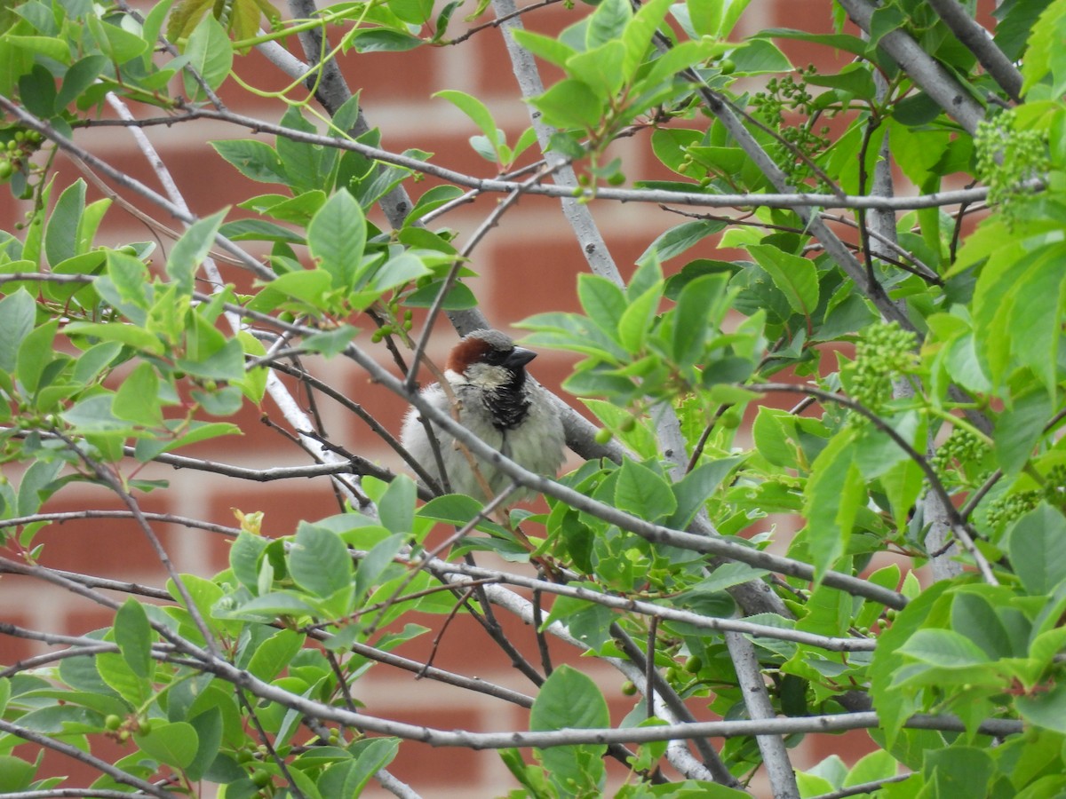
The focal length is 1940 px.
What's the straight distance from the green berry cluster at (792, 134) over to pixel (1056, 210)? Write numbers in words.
eight inches
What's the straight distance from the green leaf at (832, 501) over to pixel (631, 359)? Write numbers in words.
four inches
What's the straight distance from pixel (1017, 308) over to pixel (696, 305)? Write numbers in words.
five inches
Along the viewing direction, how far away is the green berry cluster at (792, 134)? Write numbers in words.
forty-one inches
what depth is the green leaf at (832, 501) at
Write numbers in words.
thirty-four inches
